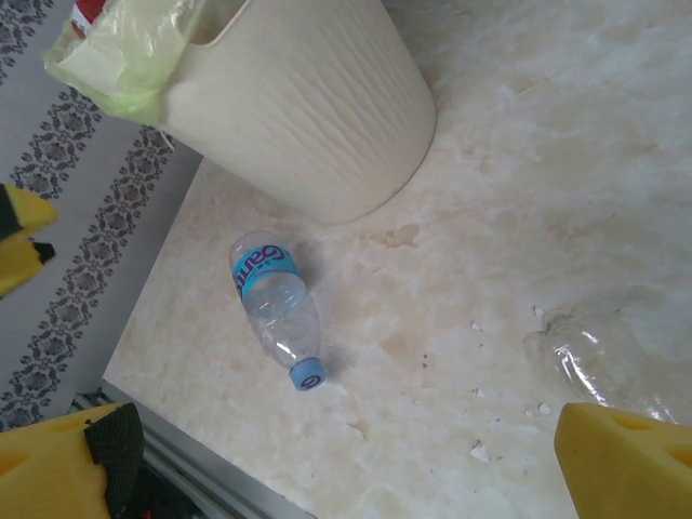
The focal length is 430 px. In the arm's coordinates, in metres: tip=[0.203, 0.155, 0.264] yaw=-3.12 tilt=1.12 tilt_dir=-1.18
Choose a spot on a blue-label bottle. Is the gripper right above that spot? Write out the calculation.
Blue-label bottle: at (273, 305)
Spot straight below the gripper: (584, 484)
Offset right in the image ≈ -0.232 m
Offset up in the image ≈ 0.170 m
Image right, in the arm's axes = (cos(yaw), sin(yaw)) = (cos(-3.12), sin(-3.12)) = (-1.000, -0.022)
Image up, in the arm's axes = (-sin(yaw), cos(yaw)) = (0.022, -1.000)
Move = offset right × image right + offset up × image up = -0.232 × (-1.000, -0.022) + 0.170 × (0.022, -1.000) = (0.236, -0.165) m
Target = tip + move = (0.203, 0.155) + (0.236, -0.165) = (0.439, -0.010) m
Distance to move = √(0.236² + (-0.165)²) = 0.288 m
Lined up (within 0.02 m)? 0.288 ≥ 0.02, so no
